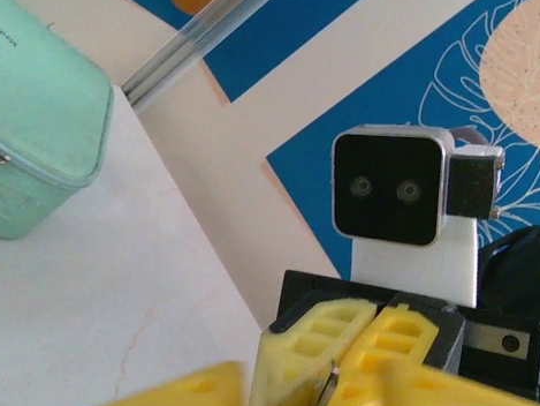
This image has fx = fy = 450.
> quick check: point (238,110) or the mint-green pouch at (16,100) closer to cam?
mint-green pouch at (16,100)
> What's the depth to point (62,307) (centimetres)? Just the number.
40.5
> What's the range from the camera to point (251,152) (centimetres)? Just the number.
74.6
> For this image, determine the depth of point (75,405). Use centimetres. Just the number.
35.8
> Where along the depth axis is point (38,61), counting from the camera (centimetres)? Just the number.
43.7
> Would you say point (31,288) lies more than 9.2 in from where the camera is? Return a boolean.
True
